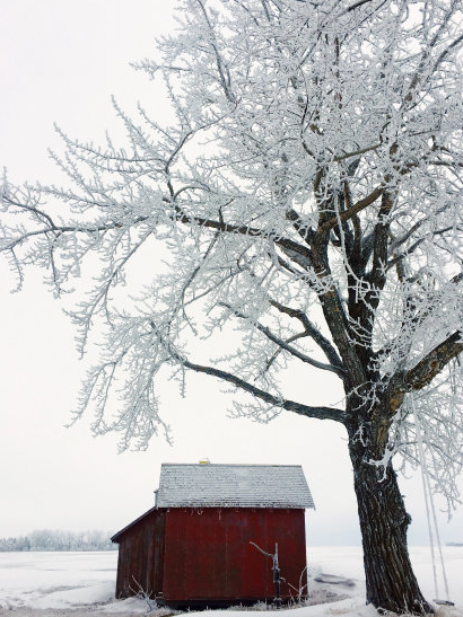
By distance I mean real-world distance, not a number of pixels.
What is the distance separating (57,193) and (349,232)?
16.0ft

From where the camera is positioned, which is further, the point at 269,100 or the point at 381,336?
the point at 381,336

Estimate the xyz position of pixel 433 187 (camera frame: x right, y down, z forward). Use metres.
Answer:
(2.51, -1.50, 6.38)

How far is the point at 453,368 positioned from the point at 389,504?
7.55ft

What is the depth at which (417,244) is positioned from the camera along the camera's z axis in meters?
7.92

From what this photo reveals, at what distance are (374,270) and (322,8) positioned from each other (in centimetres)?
432

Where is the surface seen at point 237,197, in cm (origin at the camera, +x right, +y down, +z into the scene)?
(8, -136, 633)

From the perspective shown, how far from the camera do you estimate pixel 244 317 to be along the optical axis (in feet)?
29.0

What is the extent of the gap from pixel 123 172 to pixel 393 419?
16.6 feet

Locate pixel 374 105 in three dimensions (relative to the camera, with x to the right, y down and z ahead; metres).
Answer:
(1.63, -2.32, 5.85)

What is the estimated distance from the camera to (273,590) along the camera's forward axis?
1617 cm

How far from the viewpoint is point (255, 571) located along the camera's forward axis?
16.4m

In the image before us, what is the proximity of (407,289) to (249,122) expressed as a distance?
2.83 metres

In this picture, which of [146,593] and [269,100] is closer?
[269,100]

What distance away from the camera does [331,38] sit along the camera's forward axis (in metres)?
5.62

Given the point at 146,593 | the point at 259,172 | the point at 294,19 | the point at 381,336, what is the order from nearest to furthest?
1. the point at 294,19
2. the point at 259,172
3. the point at 381,336
4. the point at 146,593

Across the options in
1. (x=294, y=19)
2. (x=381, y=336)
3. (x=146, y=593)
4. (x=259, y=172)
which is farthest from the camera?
(x=146, y=593)

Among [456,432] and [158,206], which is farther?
[456,432]

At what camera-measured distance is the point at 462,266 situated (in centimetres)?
579

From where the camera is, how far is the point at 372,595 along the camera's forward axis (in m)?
7.09

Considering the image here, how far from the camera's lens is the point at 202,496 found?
1727 centimetres

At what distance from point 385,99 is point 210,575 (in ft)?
49.9

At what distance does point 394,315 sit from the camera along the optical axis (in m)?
7.78
